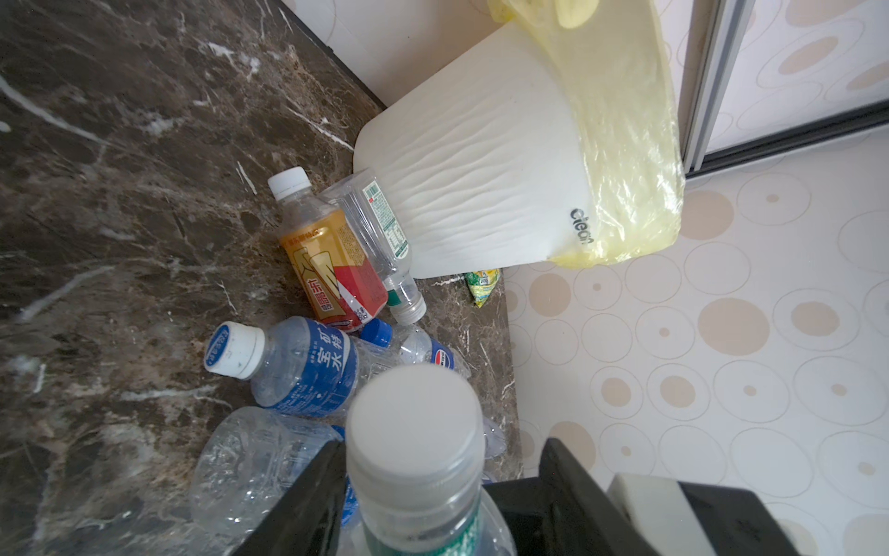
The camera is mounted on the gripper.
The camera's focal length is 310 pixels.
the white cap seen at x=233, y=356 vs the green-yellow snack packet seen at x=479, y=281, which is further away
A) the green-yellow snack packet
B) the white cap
A)
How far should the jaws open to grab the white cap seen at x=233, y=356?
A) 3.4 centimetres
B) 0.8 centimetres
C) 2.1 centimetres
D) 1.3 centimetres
A)
